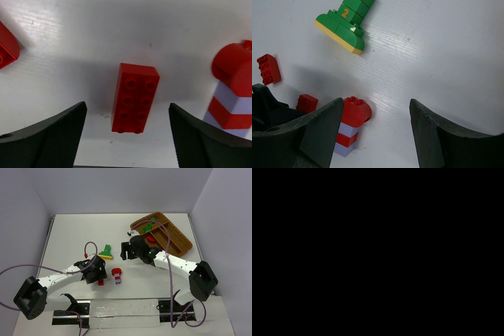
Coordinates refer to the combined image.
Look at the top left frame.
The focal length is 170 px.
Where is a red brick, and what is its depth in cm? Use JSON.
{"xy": [134, 97], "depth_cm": 14.1}
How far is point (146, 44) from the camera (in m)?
0.14
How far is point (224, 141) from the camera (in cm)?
6.8
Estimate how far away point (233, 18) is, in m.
0.14
